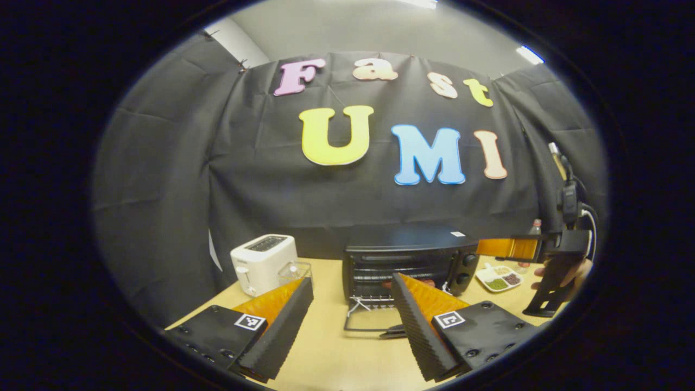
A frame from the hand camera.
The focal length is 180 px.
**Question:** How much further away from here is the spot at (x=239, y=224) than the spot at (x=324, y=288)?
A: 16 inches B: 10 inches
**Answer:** B

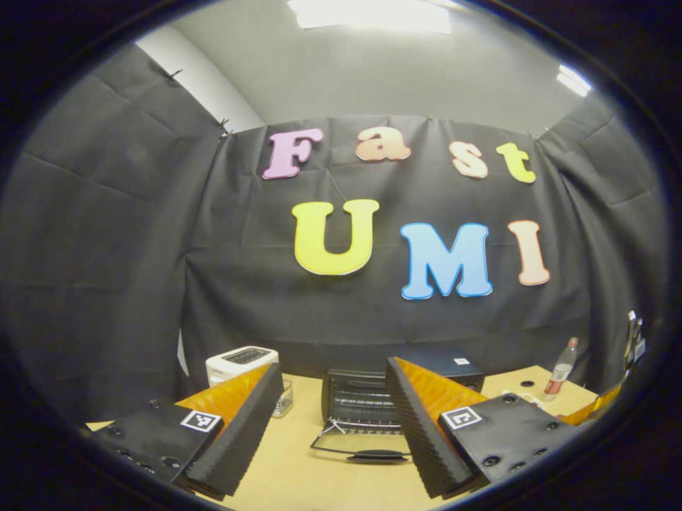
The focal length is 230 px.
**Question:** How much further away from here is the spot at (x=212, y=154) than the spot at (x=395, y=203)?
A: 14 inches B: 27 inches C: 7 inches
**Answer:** C

